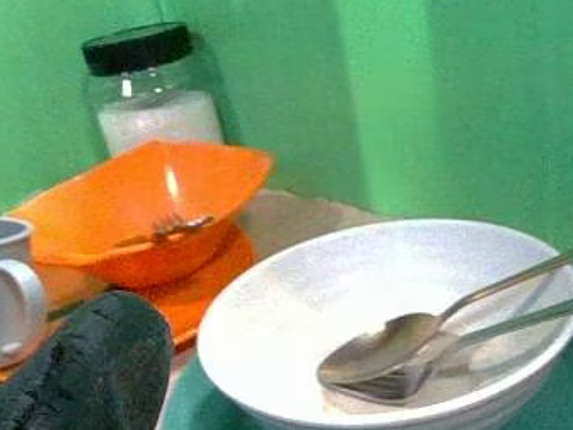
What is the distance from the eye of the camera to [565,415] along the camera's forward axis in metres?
0.26

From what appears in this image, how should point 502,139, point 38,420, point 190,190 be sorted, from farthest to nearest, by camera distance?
point 190,190
point 502,139
point 38,420

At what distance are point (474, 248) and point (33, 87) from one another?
1.564 ft

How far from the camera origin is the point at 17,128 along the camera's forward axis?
65.5 cm

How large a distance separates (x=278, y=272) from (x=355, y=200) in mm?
224

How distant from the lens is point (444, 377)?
0.929ft

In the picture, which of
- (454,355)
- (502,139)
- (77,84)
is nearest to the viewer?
(454,355)

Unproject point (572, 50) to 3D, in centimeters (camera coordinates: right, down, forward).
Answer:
(15.0, -8.7, 35.9)

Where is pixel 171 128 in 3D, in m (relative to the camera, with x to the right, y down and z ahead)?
(-0.097, -0.072, 0.612)

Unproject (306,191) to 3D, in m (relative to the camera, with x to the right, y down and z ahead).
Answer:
(0.018, -0.019, 0.598)

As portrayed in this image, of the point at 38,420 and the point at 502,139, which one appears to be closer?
the point at 38,420

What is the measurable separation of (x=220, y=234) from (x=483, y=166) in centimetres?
17.5

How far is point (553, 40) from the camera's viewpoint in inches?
14.43

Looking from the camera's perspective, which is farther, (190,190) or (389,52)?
(190,190)

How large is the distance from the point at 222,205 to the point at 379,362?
0.26 metres

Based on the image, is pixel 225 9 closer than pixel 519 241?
No

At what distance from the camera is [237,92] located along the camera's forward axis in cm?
62.7

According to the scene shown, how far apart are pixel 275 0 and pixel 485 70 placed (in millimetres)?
199

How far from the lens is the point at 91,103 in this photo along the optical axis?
0.68 metres

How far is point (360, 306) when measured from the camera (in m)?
0.34

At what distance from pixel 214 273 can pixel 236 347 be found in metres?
0.18

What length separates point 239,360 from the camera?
0.29 m

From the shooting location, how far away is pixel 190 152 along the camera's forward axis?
56.6cm
